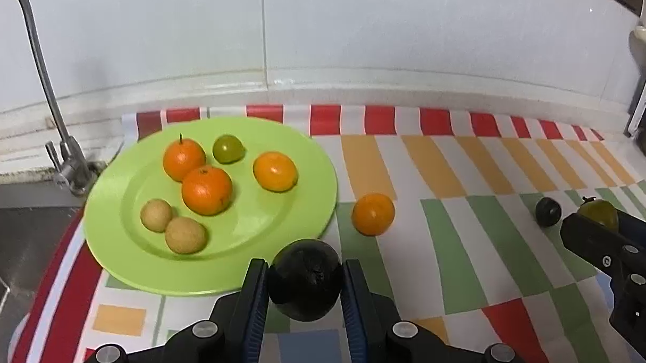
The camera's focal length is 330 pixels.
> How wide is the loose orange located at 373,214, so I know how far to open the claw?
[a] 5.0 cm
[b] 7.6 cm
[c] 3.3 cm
[c]
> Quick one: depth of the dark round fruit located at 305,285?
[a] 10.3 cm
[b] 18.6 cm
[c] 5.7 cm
[a]
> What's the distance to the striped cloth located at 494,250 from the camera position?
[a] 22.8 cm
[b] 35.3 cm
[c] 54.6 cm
[a]
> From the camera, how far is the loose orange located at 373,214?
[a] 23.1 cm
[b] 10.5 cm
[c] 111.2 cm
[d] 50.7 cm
[a]
